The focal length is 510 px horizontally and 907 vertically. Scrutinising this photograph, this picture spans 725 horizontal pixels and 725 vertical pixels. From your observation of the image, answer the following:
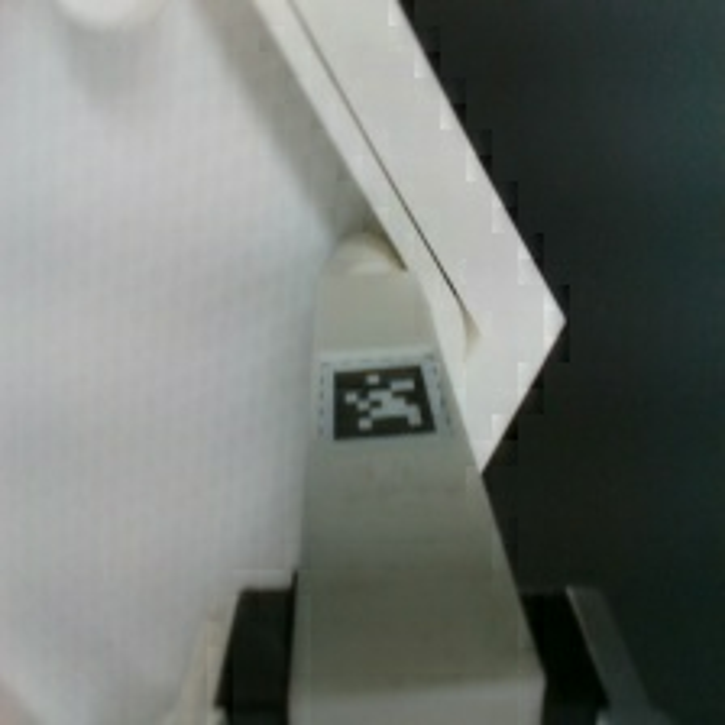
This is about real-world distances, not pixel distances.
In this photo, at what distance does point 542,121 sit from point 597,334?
0.053 m

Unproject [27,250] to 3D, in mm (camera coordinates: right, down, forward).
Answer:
(-114, -20, 172)

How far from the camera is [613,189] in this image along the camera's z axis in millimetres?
192

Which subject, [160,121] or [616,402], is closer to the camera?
[160,121]

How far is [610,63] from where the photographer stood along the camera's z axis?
0.184 meters

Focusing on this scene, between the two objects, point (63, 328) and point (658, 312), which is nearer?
point (63, 328)

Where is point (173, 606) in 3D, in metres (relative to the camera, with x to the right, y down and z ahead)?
(-0.076, 0.055, 0.202)

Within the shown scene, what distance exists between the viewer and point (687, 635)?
9.09 inches

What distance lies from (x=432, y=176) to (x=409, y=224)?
1.1 centimetres

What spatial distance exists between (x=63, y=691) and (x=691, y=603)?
0.266m

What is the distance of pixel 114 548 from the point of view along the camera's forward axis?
7.67 inches

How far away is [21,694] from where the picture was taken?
0.201m

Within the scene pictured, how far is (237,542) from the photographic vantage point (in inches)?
7.87

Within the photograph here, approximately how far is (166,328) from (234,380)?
0.026 metres

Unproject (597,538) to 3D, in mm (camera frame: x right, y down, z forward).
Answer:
(97, 43, 217)

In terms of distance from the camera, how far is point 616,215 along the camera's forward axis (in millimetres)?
194

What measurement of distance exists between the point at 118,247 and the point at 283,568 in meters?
0.090

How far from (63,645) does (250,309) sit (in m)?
0.107

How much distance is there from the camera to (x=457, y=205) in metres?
0.159

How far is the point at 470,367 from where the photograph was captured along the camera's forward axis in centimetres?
16.8

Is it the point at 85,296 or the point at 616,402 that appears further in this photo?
the point at 616,402
